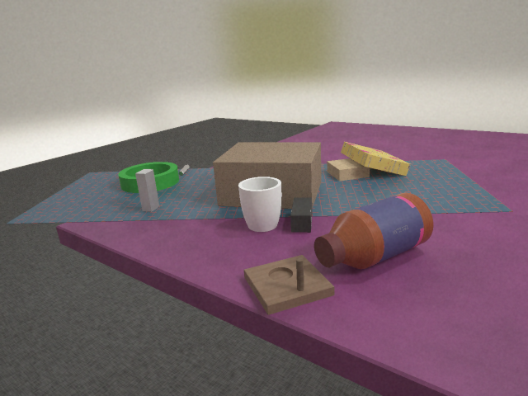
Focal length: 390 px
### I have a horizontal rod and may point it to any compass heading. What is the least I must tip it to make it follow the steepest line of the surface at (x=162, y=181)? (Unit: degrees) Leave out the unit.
90

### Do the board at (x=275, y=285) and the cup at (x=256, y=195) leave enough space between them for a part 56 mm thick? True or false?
true

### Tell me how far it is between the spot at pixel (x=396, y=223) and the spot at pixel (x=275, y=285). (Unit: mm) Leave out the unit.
129

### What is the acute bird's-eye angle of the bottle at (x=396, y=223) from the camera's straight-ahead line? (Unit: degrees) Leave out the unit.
60

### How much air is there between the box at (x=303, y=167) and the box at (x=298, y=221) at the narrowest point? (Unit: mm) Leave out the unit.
12

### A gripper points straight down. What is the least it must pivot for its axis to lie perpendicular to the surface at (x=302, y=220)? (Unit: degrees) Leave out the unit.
90

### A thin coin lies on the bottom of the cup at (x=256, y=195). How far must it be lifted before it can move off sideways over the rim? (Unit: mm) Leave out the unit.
50

